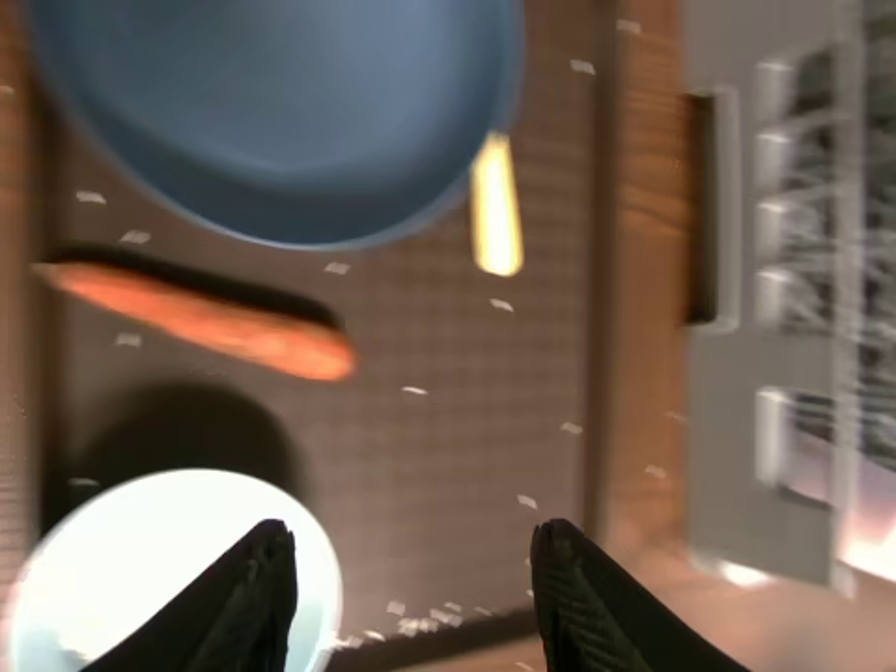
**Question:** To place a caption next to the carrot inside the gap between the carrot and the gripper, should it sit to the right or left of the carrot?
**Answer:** right

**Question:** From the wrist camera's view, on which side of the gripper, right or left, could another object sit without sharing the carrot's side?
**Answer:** right

